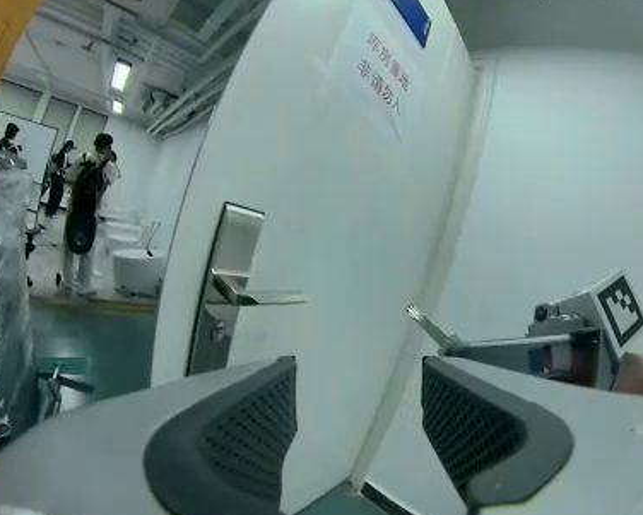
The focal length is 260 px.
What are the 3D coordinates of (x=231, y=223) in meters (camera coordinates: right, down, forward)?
(-0.131, -0.048, 0.369)

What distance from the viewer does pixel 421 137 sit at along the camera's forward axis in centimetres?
63.4

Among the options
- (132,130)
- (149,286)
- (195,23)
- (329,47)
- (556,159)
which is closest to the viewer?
(329,47)

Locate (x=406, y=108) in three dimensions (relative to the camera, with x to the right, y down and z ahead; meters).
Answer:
(0.203, -0.371, 0.556)

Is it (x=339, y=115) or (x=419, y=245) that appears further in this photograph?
(x=419, y=245)

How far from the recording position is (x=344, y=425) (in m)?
0.793

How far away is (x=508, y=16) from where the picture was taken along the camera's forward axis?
71.2 cm

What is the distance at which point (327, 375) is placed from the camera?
0.644 meters

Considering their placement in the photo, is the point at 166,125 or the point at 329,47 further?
the point at 166,125

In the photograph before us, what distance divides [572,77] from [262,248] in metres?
1.227

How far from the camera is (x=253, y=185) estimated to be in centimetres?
38.0

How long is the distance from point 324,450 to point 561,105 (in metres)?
1.479

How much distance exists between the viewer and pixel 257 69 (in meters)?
0.321

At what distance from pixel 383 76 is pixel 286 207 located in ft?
1.210

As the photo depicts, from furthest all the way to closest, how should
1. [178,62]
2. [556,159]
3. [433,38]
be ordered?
[178,62] → [556,159] → [433,38]

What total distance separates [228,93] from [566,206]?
3.181 feet

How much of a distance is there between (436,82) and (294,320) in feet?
2.487

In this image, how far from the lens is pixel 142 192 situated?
410.1cm

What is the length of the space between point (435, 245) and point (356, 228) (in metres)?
0.449

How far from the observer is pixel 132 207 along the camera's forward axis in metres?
4.042

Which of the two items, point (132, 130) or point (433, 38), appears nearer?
point (433, 38)

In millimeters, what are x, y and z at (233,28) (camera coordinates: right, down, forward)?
(-690, -1612, 1433)

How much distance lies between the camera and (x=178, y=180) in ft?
11.010
